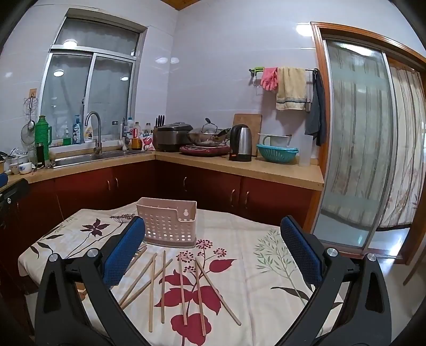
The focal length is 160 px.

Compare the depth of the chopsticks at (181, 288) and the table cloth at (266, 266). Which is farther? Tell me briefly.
the table cloth
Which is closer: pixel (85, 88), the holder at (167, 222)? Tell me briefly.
Closer: the holder at (167, 222)
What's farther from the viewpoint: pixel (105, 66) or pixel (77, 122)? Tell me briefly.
Pixel (105, 66) is further away.
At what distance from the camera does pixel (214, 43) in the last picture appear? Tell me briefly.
It's roughly 137.3 cm from the lens.
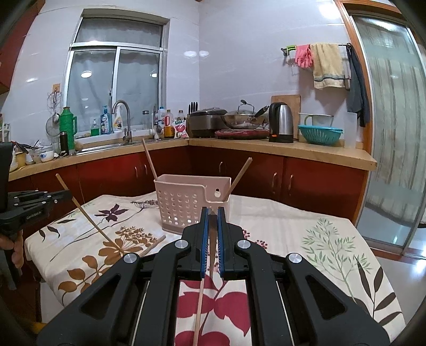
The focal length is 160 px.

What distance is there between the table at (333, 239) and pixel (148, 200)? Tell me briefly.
Somewhere around 69.2 cm.
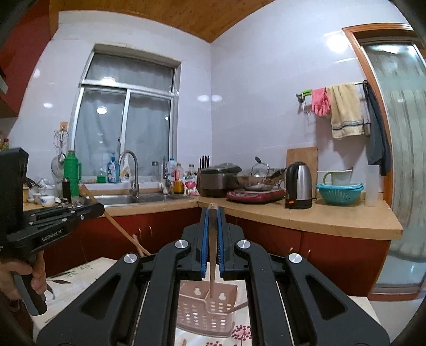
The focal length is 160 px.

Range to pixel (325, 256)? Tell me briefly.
Looks like 45.4 cm.
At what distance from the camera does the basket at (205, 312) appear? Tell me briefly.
Roughly 23.7 cm.
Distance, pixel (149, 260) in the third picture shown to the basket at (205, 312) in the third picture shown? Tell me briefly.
roughly 28.6 cm
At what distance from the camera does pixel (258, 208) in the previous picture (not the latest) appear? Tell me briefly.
Depth: 57.9 cm.
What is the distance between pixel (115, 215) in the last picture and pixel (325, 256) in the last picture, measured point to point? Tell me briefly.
Looks like 101.4 cm.
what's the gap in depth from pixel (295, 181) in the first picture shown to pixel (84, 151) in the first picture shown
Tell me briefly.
46.8 cm.
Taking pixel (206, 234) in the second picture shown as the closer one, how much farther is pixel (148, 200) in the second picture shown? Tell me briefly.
57.7 cm more distance.
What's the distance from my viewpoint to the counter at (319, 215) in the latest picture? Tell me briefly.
It's 56.9 cm away.
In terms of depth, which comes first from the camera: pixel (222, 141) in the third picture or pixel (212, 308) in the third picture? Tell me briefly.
Pixel (212, 308) in the third picture.
